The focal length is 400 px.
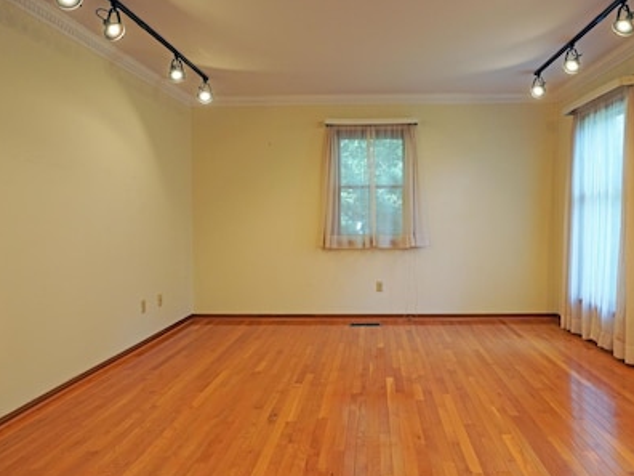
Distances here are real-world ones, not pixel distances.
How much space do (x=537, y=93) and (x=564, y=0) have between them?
1216 millimetres

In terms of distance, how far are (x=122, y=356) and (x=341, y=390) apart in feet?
6.74

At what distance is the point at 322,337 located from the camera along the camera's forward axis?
14.1 feet

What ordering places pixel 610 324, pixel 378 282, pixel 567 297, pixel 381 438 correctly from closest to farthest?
pixel 381 438
pixel 610 324
pixel 567 297
pixel 378 282

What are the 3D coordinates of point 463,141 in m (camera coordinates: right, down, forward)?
(1.77, -1.16, 4.61)

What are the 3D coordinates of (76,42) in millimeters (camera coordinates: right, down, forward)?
(-1772, -1475, 3235)

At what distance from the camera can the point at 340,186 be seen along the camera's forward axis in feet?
15.8

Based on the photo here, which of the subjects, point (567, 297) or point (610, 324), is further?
point (567, 297)

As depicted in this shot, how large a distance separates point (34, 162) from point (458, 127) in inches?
158

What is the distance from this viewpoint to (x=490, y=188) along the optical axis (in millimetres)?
4584

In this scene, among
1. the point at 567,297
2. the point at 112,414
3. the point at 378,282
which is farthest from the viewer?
the point at 378,282

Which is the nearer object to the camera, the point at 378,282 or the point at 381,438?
the point at 381,438

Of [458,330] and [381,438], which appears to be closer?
[381,438]

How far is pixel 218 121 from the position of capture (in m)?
5.02

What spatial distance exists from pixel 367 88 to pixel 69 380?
3780mm

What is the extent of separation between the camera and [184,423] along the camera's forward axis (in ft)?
8.52

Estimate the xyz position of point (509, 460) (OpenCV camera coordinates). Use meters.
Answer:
(0.98, 1.12, 1.97)

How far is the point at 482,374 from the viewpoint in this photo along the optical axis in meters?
3.08

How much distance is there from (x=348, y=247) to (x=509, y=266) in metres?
1.95

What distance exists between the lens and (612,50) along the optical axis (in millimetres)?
3136

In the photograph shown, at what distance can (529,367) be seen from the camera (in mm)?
3148

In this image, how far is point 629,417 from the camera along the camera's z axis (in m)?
2.29

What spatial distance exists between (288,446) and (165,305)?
276cm
